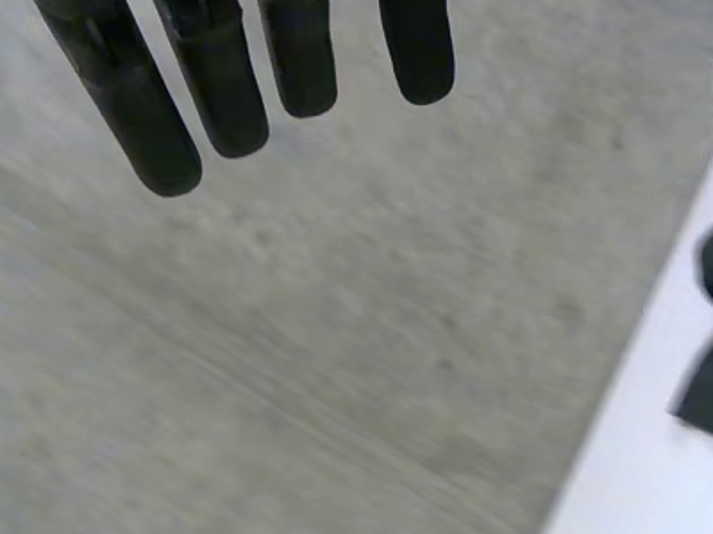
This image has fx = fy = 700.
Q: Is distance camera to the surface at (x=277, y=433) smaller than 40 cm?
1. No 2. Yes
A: 1
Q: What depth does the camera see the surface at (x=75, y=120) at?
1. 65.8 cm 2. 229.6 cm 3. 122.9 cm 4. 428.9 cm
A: 1
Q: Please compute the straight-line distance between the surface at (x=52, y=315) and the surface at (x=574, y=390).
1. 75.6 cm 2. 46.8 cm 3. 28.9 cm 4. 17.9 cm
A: 2
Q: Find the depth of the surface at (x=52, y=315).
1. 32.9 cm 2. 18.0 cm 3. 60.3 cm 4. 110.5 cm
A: 3
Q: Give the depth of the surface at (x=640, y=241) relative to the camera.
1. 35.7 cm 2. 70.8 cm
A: 2
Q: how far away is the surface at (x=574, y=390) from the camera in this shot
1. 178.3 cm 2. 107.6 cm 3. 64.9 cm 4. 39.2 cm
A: 3
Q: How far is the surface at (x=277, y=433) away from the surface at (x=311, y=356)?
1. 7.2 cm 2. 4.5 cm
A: 1
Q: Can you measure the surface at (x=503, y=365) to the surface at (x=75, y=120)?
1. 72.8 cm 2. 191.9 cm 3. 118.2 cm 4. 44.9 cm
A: 4
